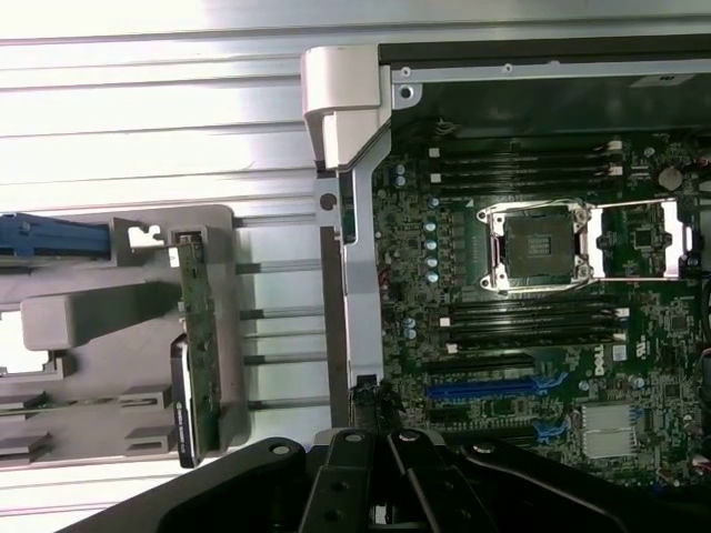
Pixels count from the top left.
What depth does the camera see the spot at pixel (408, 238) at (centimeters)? About 36.0 cm.
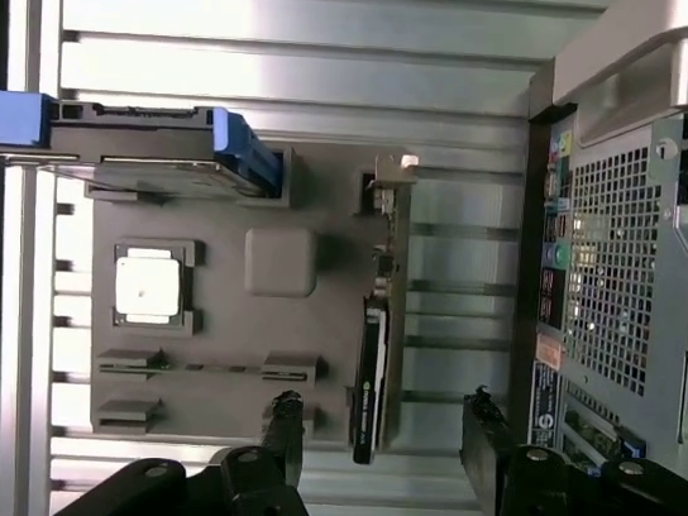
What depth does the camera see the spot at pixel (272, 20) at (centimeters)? About 34.7 cm.
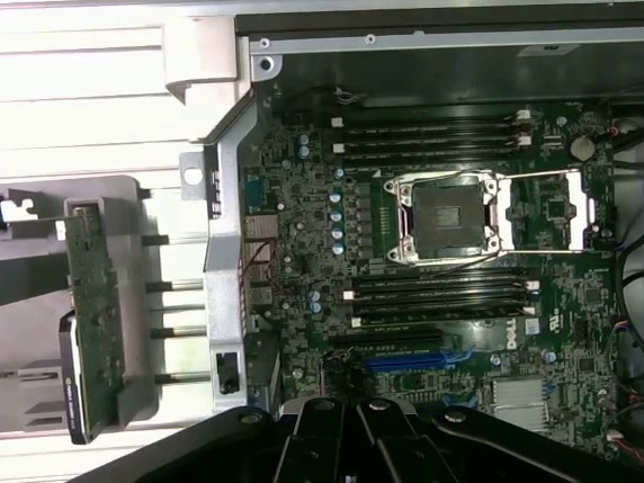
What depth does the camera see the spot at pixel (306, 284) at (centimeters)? About 36.0 cm.
